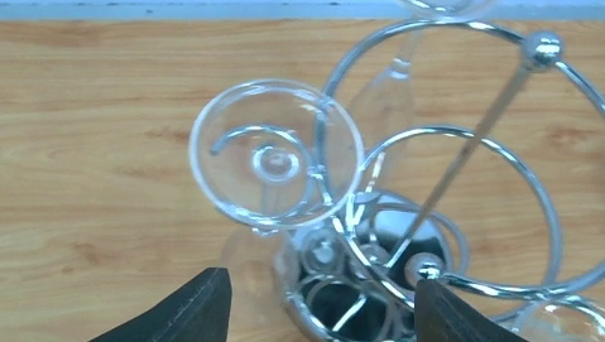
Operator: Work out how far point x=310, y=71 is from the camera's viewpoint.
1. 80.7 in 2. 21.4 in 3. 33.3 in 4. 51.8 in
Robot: 2
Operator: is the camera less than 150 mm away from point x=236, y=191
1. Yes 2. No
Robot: 2
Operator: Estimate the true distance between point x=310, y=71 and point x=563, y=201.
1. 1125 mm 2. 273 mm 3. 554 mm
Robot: 2
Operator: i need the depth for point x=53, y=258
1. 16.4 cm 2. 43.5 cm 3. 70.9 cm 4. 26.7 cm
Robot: 2
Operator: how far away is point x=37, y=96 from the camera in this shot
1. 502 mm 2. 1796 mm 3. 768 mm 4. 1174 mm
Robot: 1
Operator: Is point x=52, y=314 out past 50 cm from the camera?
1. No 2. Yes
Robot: 1
